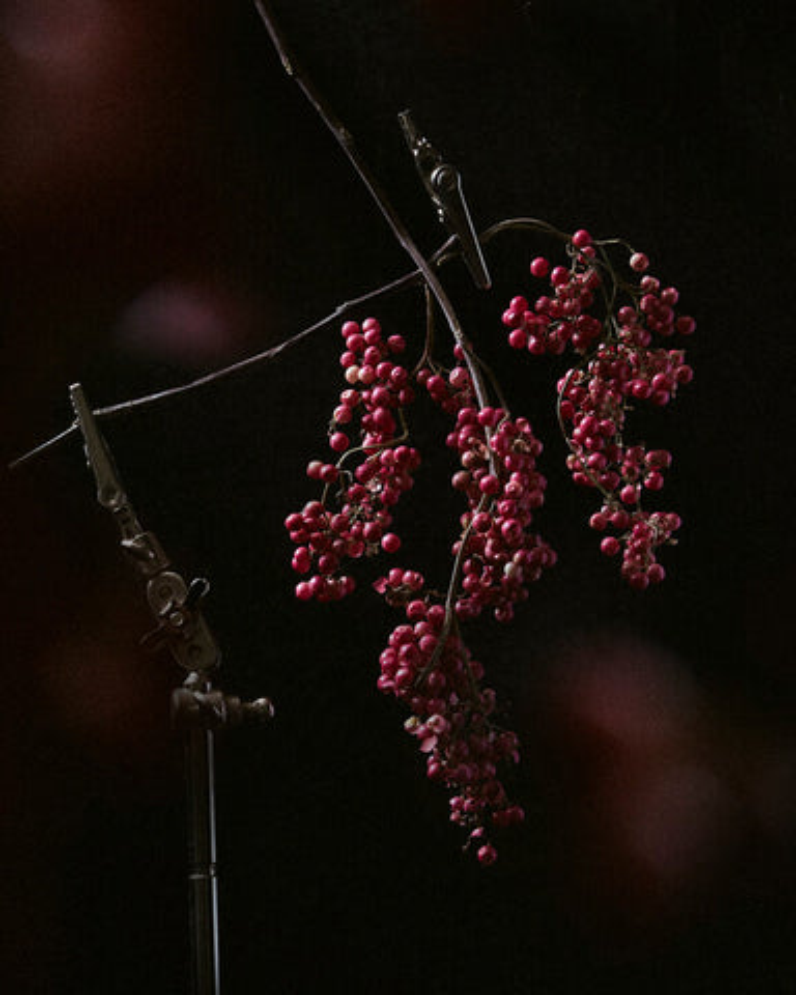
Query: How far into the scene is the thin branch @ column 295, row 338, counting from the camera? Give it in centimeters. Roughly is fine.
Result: The depth is 46 cm.
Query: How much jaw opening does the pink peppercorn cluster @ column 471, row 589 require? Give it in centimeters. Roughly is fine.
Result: Roughly 3 cm.
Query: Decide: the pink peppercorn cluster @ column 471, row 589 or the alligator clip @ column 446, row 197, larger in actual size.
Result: the pink peppercorn cluster
